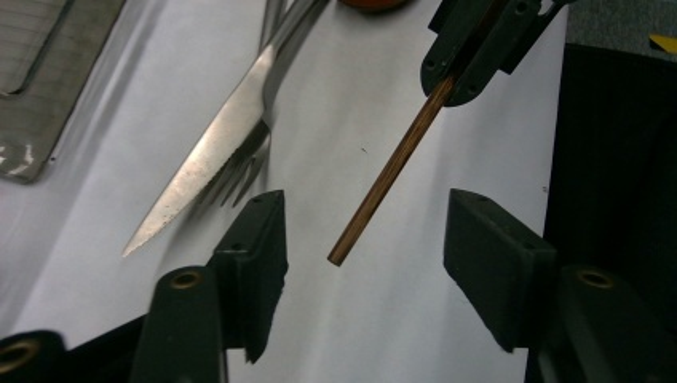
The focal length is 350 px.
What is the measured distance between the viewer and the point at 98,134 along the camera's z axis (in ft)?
0.633

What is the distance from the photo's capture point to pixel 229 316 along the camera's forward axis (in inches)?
2.72

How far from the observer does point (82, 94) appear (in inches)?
7.79

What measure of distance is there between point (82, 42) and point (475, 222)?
22.4 centimetres

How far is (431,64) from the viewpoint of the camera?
4.78 inches

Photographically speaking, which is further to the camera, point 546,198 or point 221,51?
point 221,51

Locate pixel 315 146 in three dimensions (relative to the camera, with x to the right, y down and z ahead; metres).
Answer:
(-0.013, -0.025, 0.189)

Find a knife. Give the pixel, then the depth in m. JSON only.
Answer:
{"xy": [211, 152], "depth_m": 0.171}

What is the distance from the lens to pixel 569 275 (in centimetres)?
6.5

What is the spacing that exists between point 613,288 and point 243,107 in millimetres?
167

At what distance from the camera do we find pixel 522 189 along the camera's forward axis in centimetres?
18.1

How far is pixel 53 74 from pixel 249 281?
0.187 meters

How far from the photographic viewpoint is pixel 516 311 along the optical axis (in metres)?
0.071

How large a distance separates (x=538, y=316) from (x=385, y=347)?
4.12 inches

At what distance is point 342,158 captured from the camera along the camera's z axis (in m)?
0.187

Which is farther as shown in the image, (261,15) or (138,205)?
(261,15)

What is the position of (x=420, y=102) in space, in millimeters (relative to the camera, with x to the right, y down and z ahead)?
(47, -50, 195)

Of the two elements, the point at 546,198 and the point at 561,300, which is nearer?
the point at 561,300
